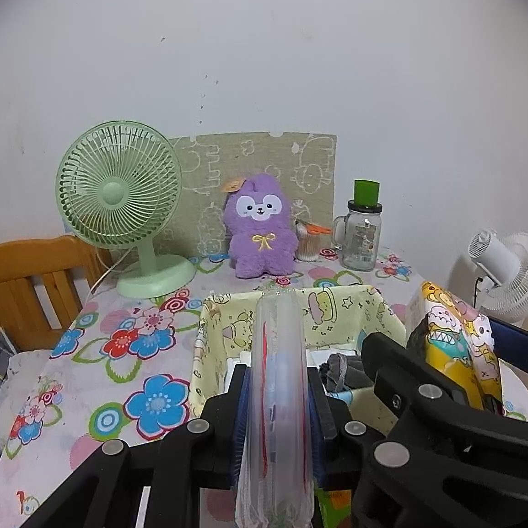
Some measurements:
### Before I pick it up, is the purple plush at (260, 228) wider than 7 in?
no

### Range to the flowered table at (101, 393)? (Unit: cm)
~29.7 cm

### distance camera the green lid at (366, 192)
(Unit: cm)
~50.1 cm

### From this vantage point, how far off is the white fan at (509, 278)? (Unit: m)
~0.586 m

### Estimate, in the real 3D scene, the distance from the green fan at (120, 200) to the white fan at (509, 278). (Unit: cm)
~92.8 cm

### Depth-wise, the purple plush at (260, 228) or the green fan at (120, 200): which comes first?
the green fan

